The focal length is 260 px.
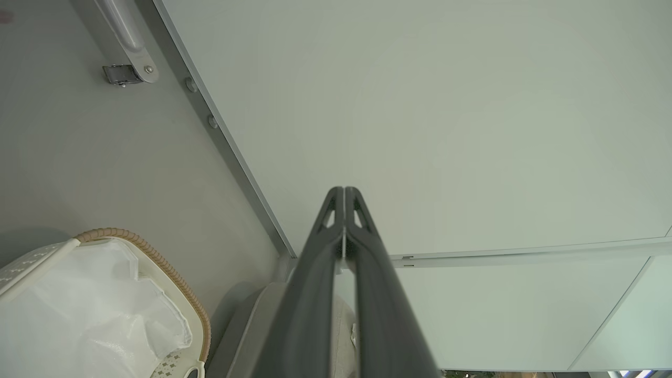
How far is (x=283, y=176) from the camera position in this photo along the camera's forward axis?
2.422 ft

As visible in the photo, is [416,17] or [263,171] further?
[263,171]

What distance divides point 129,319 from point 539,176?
912mm

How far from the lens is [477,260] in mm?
856

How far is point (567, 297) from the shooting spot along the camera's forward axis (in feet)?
2.94

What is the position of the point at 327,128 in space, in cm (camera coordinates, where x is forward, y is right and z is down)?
(62.8, -2.4, -12.7)

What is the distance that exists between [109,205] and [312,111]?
1.443ft

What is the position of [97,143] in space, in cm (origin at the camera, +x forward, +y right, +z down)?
(43.4, -42.5, -6.4)

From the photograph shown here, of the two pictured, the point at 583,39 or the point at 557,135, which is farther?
the point at 557,135

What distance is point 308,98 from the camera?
588 mm

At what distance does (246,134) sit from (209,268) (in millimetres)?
359

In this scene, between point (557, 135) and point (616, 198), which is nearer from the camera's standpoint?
point (557, 135)

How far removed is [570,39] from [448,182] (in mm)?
375

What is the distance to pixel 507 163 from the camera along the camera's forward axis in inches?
24.49

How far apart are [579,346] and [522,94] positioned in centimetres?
131.0

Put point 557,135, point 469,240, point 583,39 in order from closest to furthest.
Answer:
1. point 583,39
2. point 557,135
3. point 469,240

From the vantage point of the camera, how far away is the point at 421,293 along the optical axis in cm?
99.9

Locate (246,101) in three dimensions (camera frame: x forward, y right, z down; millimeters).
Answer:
(613, -219, -190)

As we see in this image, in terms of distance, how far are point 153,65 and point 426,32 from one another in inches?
20.69

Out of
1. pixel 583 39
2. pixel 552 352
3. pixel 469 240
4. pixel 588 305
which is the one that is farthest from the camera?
pixel 552 352

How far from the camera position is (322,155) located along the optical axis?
0.68 metres

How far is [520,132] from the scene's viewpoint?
0.57 m

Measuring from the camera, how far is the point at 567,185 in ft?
2.09
